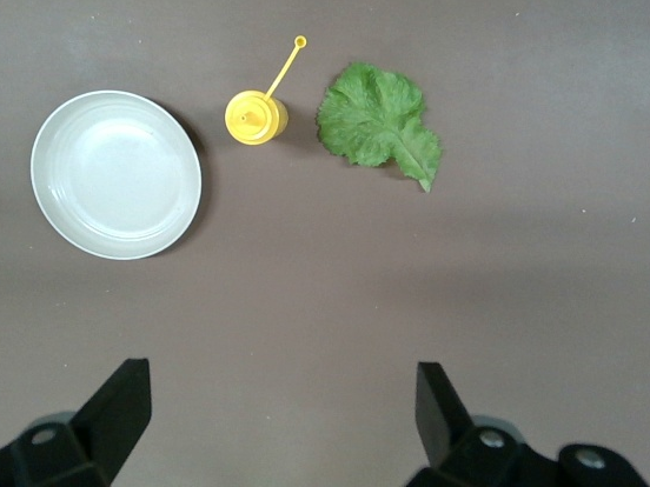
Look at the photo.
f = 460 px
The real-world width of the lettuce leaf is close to 145 mm.
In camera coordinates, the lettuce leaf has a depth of 526 mm.
